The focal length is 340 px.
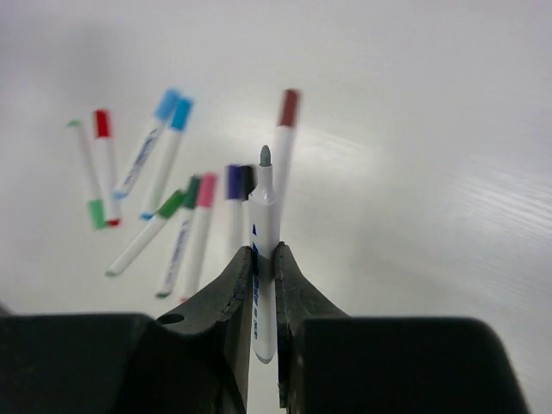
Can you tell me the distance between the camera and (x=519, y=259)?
22.1 centimetres

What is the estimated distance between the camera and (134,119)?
0.341m

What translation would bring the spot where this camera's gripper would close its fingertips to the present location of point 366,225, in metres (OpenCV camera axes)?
(0.073, -0.007, 0.109)

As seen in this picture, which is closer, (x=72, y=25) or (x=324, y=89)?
(x=324, y=89)

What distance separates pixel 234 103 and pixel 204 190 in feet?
0.265

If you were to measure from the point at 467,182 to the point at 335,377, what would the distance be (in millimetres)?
240

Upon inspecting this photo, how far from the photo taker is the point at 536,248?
218 millimetres

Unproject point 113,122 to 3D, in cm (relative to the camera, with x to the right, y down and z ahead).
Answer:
(-17.0, -9.1, 35.1)

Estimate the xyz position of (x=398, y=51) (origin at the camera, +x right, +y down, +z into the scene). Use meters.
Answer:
(0.088, -0.116, 0.247)

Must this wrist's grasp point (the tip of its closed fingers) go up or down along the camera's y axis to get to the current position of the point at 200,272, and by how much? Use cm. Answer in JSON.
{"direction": "down", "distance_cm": 3.9}

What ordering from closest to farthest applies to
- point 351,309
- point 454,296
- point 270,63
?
point 454,296
point 351,309
point 270,63

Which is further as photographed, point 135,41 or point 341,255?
point 135,41

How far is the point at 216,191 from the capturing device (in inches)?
12.06

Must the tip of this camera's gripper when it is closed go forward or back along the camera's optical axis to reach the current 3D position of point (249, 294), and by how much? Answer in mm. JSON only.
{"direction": "back", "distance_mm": 58}

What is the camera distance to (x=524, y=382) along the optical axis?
0.221m

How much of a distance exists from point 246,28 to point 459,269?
0.257m

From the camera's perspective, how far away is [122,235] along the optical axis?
0.349 metres

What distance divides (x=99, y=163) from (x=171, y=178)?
0.312 feet

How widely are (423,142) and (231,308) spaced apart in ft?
0.689

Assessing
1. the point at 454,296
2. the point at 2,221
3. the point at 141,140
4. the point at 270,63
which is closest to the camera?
the point at 454,296

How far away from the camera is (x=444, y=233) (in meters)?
0.238

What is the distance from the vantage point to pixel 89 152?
36.4 centimetres

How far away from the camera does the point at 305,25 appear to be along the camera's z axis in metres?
0.272

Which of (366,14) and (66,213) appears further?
(66,213)

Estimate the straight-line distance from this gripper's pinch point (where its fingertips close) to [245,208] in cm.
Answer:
15.0

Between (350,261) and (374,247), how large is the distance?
0.070 feet

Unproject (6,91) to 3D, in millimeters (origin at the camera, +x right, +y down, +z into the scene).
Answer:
(-333, -145, 414)
